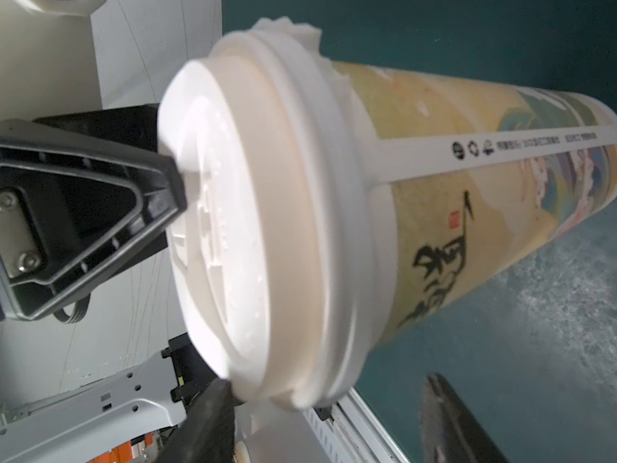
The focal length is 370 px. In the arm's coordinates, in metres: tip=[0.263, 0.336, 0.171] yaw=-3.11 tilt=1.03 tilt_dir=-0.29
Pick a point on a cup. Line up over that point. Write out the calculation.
Cup: pixel (374, 186)
Spot straight below the gripper: (601, 268)
Gap right in the image ≈ 0.015 m, after correcting for the viewing angle (in raw pixels, the point is left of the landing spot)
Gap up in the image ≈ 0.056 m
Image right, in the arm's axes = (cos(yaw), sin(yaw)) = (cos(-3.11), sin(-3.11)) = (-1.000, -0.032)
Image up, in the arm's axes = (-sin(yaw), cos(yaw)) = (0.032, -1.000)
Move = gap right * image right + gap up * image up = 0.015 * (-1.000, -0.032) + 0.056 * (0.032, -1.000) = (-0.013, -0.056) m
Goal = tip + move = (0.263, 0.336) + (-0.013, -0.056) = (0.250, 0.280) m
Length of the move = sqrt((-0.013)^2 + (-0.056)^2) = 0.057 m
Already lined up (within 0.02 m)? 0.057 >= 0.02, so no
